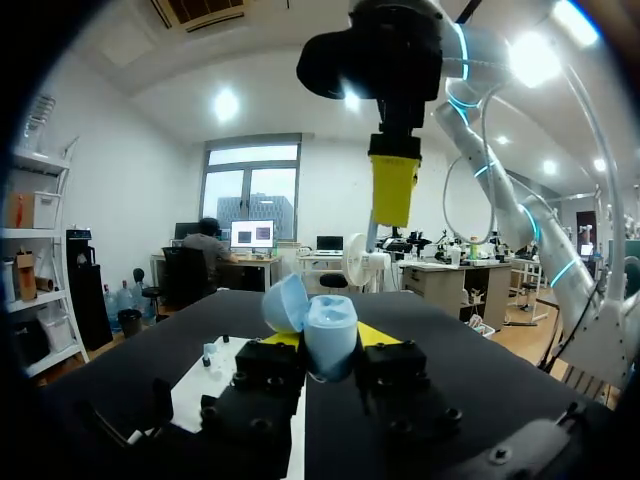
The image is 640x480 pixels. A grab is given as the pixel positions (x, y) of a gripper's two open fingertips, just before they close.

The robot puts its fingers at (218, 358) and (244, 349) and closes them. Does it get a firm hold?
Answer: No

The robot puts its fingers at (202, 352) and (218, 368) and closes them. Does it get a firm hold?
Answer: Yes

